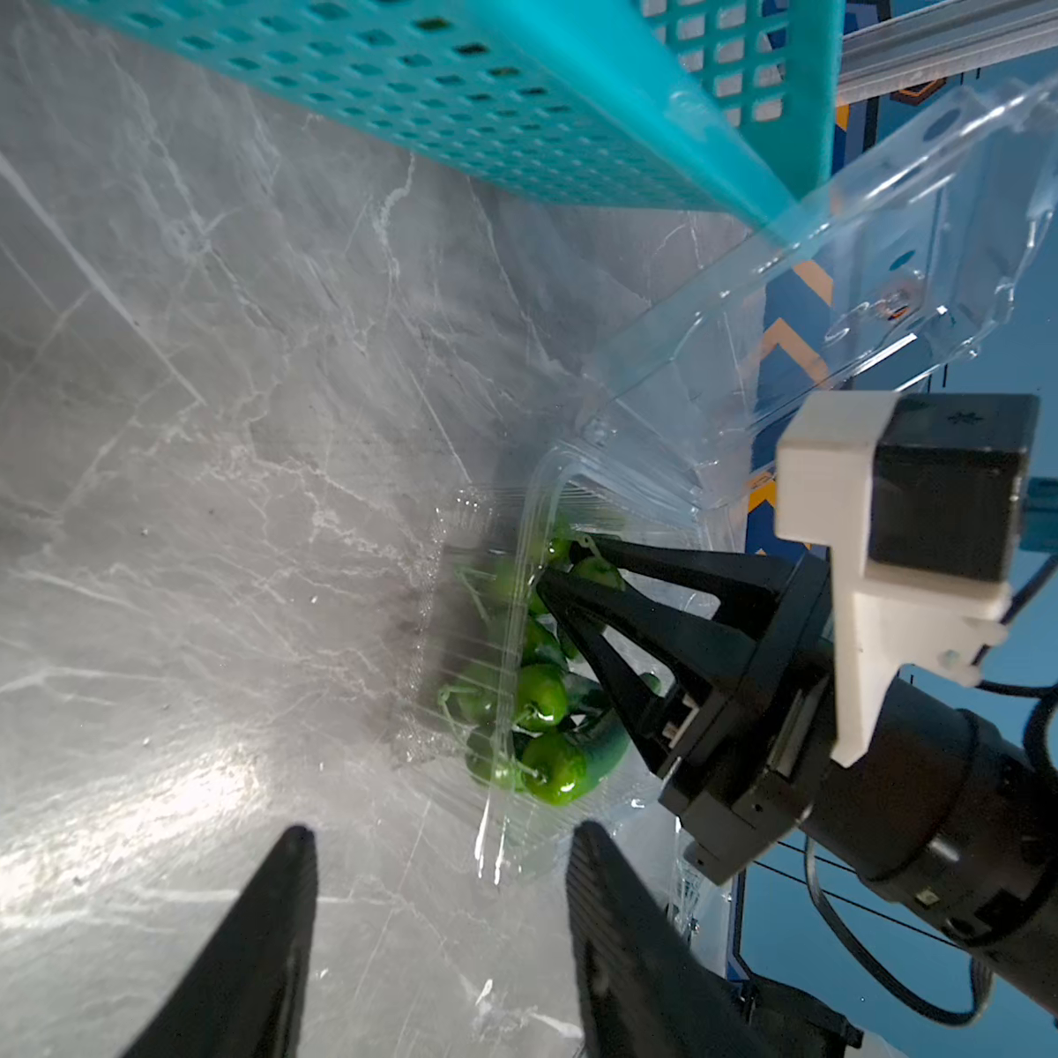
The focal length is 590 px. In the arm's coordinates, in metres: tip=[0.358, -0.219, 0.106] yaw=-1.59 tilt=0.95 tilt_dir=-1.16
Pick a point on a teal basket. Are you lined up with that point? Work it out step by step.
Teal basket: pixel (657, 104)
Going straight down, the gripper lands at: (173, 706)
Error right in the image ≈ 0.066 m
Error up in the image ≈ 0.129 m
Image right, in the arm's axes = (cos(yaw), sin(yaw)) = (cos(-1.59), sin(-1.59)) = (-0.019, -1.000)
Image up, in the arm's axes = (-sin(yaw), cos(yaw)) = (1.000, -0.019)
Move = error right × image right + error up × image up = 0.066 × (-0.019, -1.000) + 0.129 × (1.000, -0.019) = (0.128, -0.068) m
New position = tip + move = (0.358, -0.219) + (0.128, -0.068) = (0.486, -0.287) m
Distance to move = √(0.128² + (-0.068)²) = 0.145 m
Lined up (within 0.02 m)? 0.145 ≥ 0.02, so no
